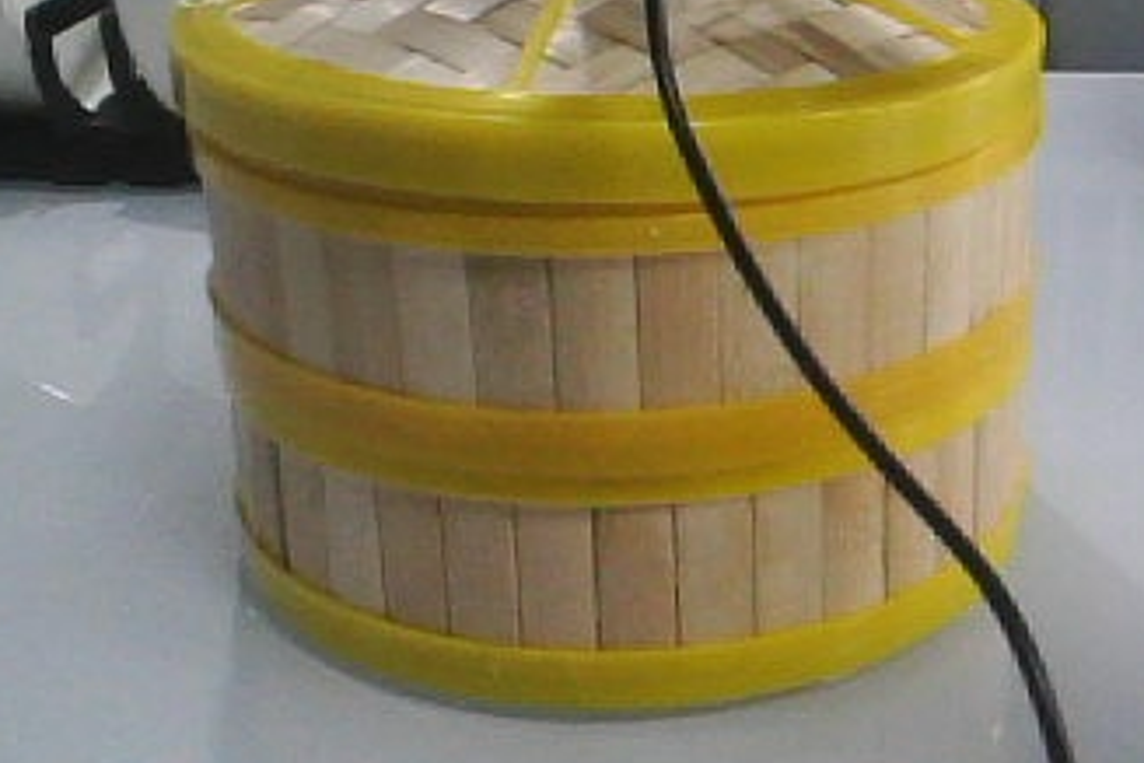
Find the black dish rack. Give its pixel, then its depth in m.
(155, 148), 0.759 m
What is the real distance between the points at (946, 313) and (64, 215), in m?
0.505
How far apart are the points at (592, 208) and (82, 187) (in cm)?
49.3
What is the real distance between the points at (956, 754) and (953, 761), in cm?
0.2
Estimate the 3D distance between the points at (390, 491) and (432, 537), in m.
0.014
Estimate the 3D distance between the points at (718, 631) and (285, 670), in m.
0.111
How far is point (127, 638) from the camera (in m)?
0.439
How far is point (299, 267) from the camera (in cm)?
38.1
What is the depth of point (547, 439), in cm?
37.3
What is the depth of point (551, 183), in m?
0.349
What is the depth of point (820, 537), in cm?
39.7
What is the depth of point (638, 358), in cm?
36.7
